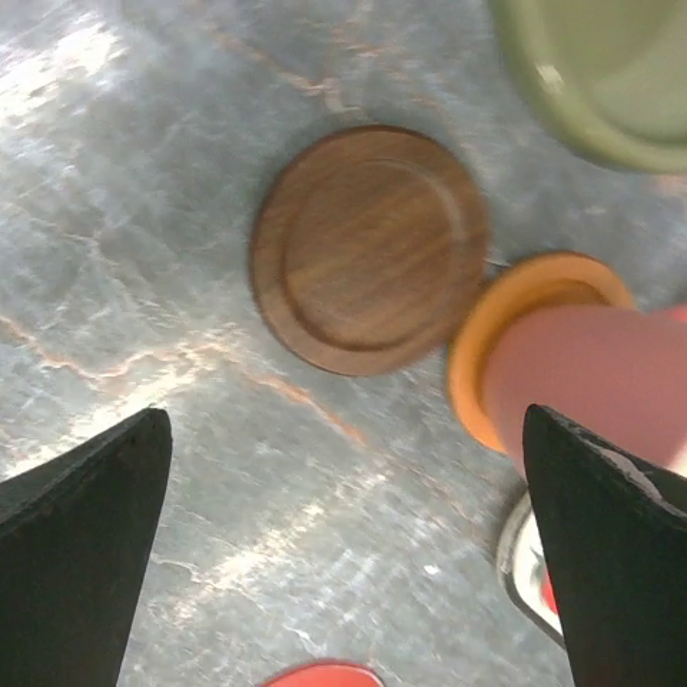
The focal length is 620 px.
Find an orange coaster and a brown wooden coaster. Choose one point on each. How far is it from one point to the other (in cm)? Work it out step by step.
Orange coaster: pixel (554, 278), depth ≈ 24.6 cm
Brown wooden coaster: pixel (369, 232), depth ≈ 21.9 cm
Offset in the image plane ≈ 7.6 cm
Depth offset = 24.6 - 21.9 = 2.7 cm
Straight-line distance = sqrt(offset in the image plane^2 + depth offset^2) = sqrt(7.6^2 + 2.7^2) = 8.1 cm
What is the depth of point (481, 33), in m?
0.210
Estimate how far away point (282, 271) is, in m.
0.214
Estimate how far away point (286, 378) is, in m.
0.232
